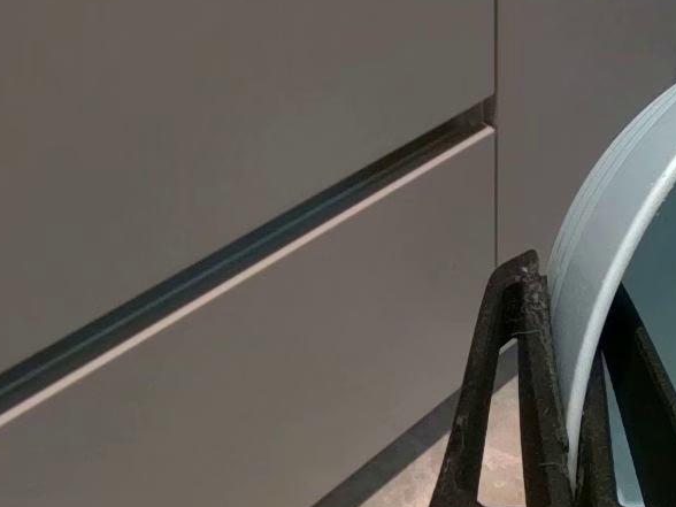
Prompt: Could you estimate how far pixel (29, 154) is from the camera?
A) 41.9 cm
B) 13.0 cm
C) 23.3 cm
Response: A

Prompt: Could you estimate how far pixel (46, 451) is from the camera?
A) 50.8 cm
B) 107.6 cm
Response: A

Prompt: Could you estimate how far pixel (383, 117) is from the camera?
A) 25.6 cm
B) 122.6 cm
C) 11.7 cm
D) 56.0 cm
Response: D

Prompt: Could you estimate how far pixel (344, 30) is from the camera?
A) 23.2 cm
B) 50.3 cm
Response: B

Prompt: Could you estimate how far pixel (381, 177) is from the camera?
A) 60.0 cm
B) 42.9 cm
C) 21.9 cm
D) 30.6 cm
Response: A

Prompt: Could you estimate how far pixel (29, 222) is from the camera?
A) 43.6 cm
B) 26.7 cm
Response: A

